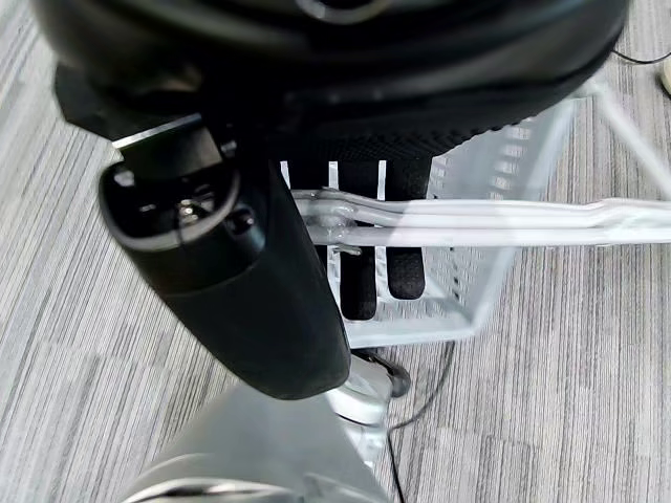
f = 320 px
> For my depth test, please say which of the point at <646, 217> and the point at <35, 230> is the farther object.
Farther: the point at <35, 230>
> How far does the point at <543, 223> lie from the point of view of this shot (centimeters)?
Approximately 10.5 centimeters.
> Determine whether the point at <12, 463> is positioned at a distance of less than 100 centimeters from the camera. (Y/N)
Y.
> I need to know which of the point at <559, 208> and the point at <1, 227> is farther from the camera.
My answer is the point at <1, 227>.
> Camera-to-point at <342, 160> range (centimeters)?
7.4 centimeters.
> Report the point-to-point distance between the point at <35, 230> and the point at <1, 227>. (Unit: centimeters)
Roughly 7.6 centimeters in a straight line.
